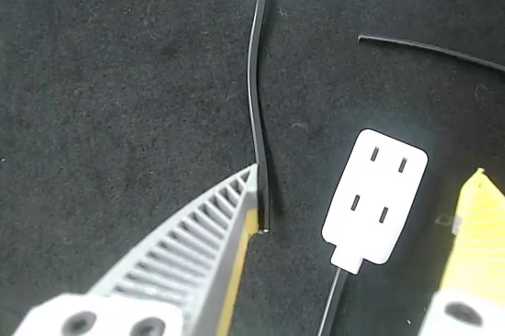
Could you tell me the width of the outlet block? 29 millimeters
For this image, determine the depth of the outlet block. 163 millimeters
